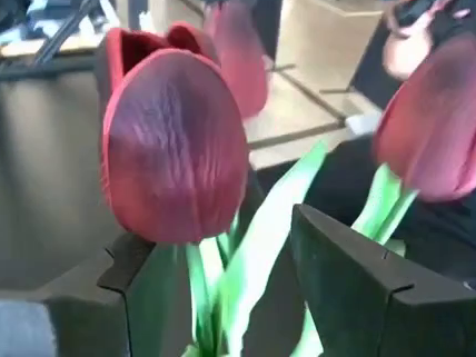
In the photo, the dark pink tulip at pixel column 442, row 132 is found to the right of the gripper.
